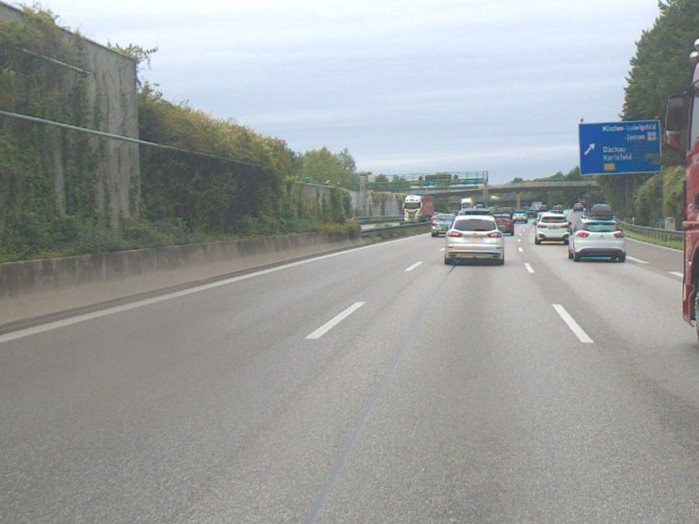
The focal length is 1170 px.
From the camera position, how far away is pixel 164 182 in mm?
27425

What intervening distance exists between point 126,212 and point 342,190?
32087 millimetres

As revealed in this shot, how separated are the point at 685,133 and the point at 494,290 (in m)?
10.9

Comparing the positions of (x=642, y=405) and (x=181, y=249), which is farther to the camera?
(x=181, y=249)

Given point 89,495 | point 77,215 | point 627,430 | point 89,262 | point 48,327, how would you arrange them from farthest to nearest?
point 77,215 → point 89,262 → point 48,327 → point 627,430 → point 89,495

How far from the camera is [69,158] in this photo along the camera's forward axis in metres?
21.5

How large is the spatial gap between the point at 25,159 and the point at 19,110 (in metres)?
0.96

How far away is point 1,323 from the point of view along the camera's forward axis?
15.6m

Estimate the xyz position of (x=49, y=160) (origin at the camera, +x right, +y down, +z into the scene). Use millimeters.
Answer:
(-5064, -1670, 20585)

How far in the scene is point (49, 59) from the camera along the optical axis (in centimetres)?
1975

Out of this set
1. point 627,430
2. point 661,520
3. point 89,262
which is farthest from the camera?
point 89,262

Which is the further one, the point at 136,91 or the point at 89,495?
the point at 136,91

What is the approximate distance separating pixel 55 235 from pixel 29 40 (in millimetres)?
3060

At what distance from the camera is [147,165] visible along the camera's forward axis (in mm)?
26080

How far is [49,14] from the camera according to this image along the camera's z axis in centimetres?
2085

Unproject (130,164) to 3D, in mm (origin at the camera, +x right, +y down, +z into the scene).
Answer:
(-4533, -1962, 25041)

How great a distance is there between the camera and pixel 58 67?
2057 centimetres

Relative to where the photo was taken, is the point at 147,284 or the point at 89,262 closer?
the point at 89,262

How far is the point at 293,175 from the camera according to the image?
44.6 meters

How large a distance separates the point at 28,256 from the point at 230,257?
12.0 meters

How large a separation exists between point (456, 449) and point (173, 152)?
68.5ft

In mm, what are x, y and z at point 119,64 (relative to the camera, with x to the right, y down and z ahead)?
(-4685, -3886, 24608)

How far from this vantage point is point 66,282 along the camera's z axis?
18503mm
